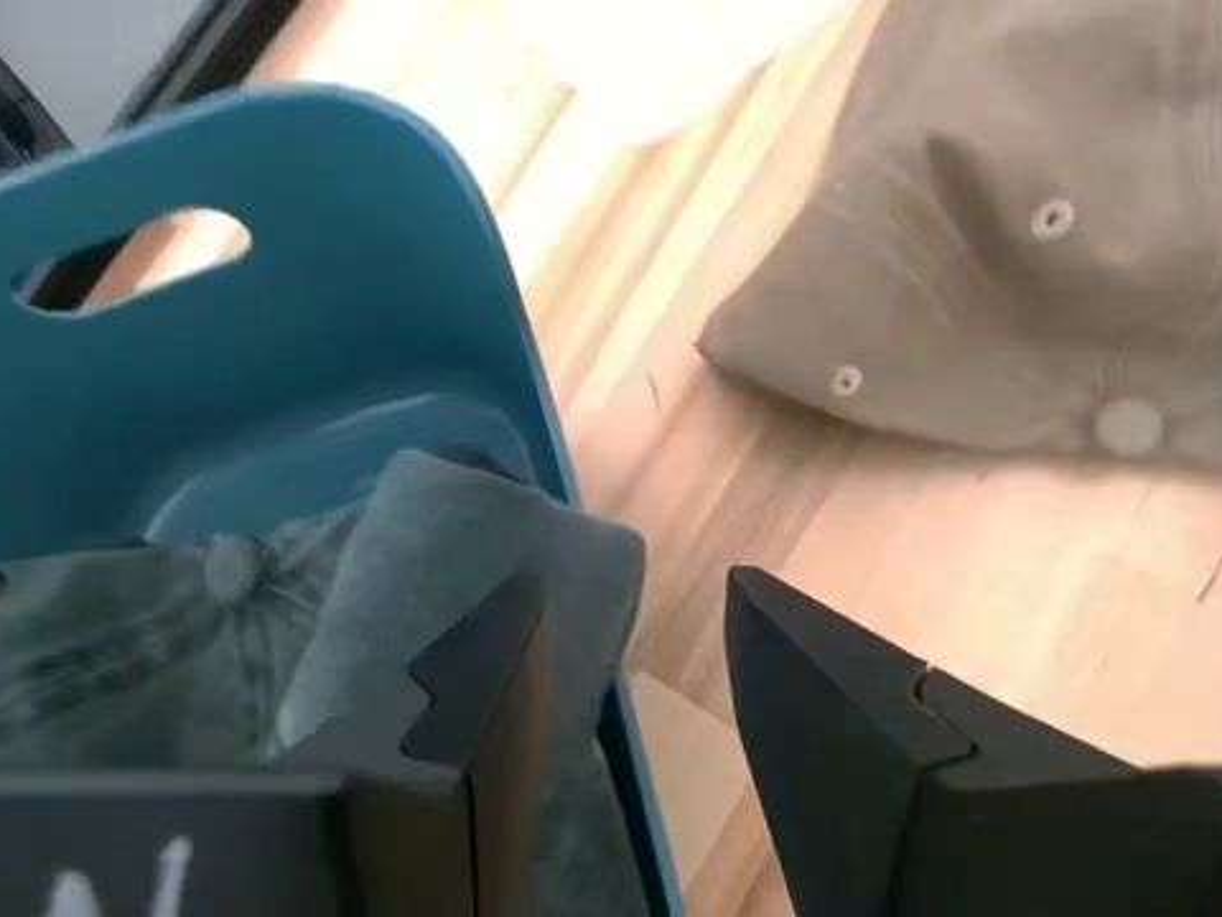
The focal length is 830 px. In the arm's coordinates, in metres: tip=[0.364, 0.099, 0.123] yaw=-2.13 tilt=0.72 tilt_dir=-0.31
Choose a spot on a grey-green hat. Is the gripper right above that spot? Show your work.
Grey-green hat: at (128, 640)
Spot straight below the gripper: (703, 690)
Error right in the picture ≈ -0.127 m
Error up in the picture ≈ 0.007 m
Picture right, in the arm's axes = (cos(yaw), sin(yaw)) = (cos(-2.13), sin(-2.13)) = (-0.531, -0.848)
Picture up, in the arm's axes = (-sin(yaw), cos(yaw)) = (0.848, -0.531)
Move = error right × picture right + error up × picture up = -0.127 × (-0.531, -0.848) + 0.007 × (0.848, -0.531) = (0.073, 0.104) m
New position = tip + move = (0.364, 0.099) + (0.073, 0.104) = (0.437, 0.203) m
Length of the move = √(0.073² + 0.104²) = 0.127 m
Lined up (within 0.02 m)? 0.127 ≥ 0.02, so no
